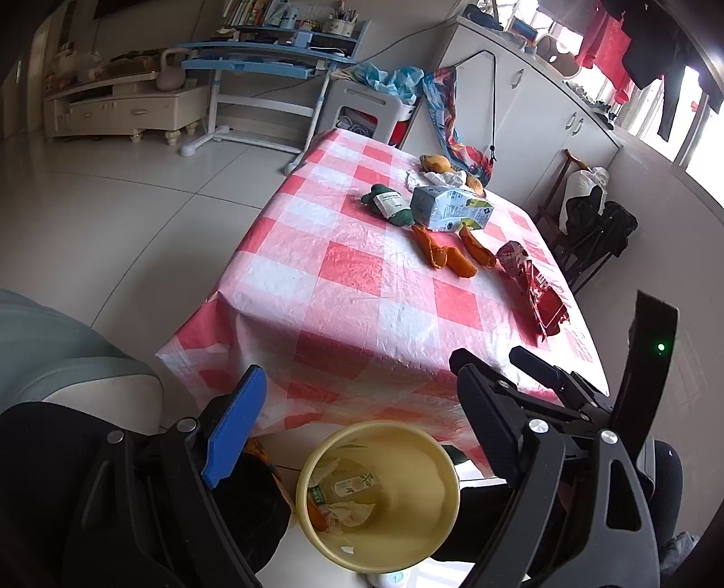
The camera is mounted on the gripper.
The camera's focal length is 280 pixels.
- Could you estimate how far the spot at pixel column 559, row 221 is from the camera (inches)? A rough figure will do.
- 51 in
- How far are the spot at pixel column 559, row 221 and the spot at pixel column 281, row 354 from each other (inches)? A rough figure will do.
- 66 in
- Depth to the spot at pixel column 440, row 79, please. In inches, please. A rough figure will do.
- 41 in
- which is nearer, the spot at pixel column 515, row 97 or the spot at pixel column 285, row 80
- the spot at pixel column 515, row 97
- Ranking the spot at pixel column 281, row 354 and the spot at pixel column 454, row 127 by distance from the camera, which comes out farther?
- the spot at pixel column 454, row 127
